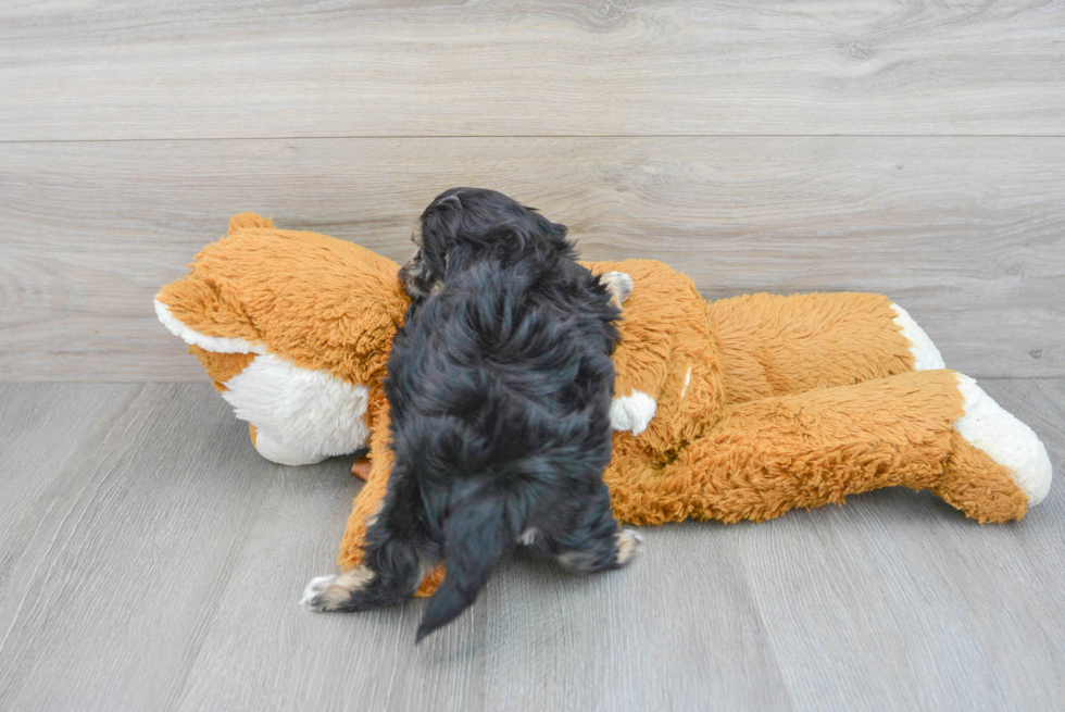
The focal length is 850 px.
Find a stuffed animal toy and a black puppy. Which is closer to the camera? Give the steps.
Stuffed animal toy: at (671, 402), depth ≈ 63.4 cm
Black puppy: at (490, 410), depth ≈ 52.8 cm
Compare the depths: 52.8 < 63.4
Closer: black puppy
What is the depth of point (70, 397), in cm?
83.2
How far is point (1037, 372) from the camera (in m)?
0.85
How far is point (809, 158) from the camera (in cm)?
74.5
